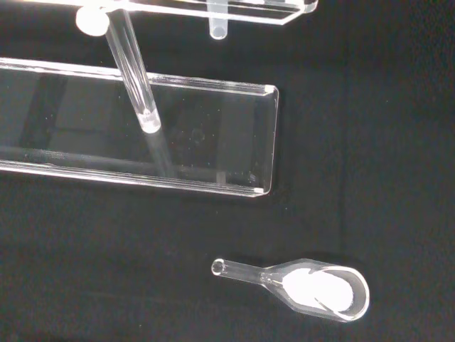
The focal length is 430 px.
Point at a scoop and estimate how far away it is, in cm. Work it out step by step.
Pixel: (316, 288)
Endpoints: (211, 267), (369, 299)
Span in the image = √((369 - 211)² + (299 - 267)²) = 161 px
True span ≈ 10.8 cm
Distance = focal length × true span / span in the image = 430 × 10.8 / 161 = 28.8 cm
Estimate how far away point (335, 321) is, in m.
0.295
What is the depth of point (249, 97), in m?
0.360
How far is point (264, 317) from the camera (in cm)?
29.5
